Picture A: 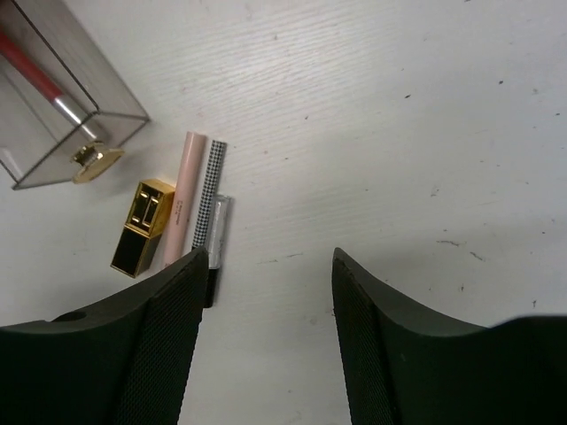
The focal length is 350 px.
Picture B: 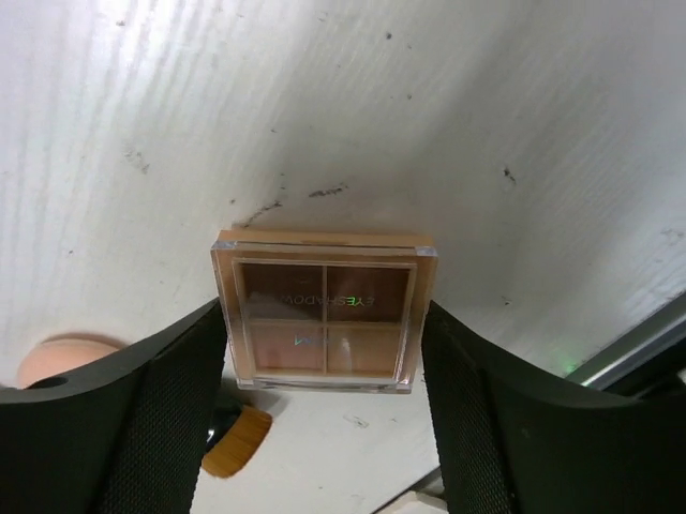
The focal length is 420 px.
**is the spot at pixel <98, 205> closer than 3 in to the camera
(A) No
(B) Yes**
A

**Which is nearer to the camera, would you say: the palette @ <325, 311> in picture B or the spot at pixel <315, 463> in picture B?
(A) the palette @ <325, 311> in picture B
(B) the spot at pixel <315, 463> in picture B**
A

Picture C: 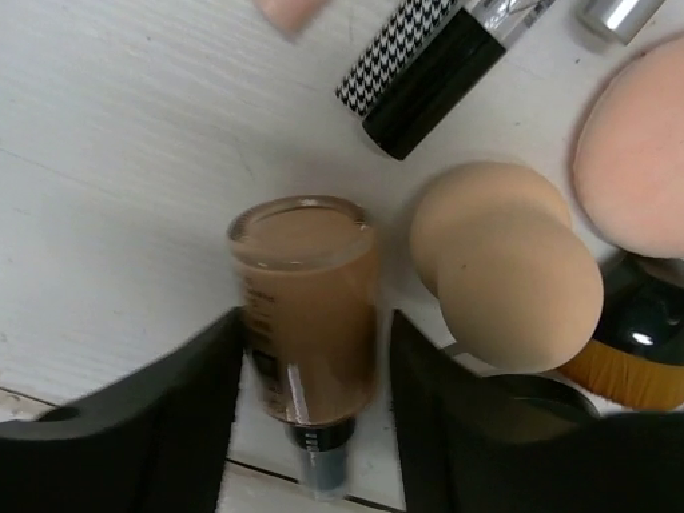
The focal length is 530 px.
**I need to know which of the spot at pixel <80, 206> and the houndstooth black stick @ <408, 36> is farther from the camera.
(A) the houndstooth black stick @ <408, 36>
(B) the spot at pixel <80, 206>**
B

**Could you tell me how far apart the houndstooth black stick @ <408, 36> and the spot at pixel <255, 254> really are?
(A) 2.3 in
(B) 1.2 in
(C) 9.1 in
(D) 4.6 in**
A

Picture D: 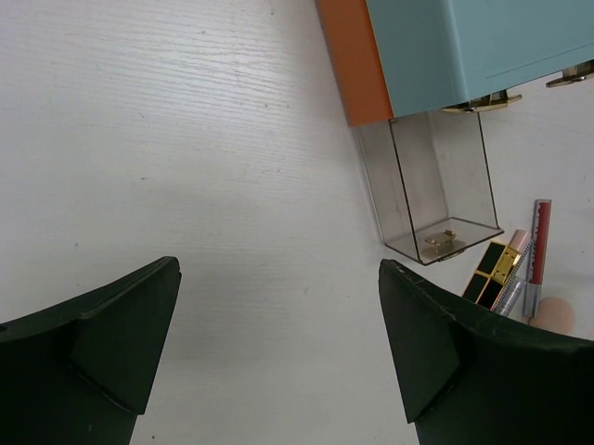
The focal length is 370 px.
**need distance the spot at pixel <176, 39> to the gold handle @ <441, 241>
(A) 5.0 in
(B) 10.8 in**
B

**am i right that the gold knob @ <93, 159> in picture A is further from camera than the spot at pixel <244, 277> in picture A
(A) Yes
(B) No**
B

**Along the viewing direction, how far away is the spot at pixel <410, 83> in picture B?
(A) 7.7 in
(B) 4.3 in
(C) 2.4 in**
B

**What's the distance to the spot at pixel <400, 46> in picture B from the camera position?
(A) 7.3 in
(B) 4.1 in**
B

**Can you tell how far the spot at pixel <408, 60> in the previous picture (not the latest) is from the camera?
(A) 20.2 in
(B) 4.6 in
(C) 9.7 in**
B

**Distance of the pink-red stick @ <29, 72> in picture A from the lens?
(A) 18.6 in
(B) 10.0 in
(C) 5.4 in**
B

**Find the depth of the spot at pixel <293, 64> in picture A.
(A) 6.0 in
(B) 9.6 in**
B

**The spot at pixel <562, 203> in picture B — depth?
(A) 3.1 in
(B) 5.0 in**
B

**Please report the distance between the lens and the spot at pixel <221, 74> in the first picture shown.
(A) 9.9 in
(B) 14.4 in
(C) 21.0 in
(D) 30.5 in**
A

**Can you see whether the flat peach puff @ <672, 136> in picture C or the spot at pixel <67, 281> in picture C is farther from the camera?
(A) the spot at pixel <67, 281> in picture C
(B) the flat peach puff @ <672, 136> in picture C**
A

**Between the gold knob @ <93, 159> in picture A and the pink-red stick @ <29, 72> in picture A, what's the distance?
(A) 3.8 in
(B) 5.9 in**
A

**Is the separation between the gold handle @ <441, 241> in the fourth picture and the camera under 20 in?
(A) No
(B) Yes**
B

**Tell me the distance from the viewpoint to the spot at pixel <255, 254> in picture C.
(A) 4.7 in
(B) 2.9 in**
A

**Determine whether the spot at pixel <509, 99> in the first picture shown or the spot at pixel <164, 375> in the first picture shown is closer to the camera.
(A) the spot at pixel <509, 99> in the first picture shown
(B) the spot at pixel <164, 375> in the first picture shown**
B

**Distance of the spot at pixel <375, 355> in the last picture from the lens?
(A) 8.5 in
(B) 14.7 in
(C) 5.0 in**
B

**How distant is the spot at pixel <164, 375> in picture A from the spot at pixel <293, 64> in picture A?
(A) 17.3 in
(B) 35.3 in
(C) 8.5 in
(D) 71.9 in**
C

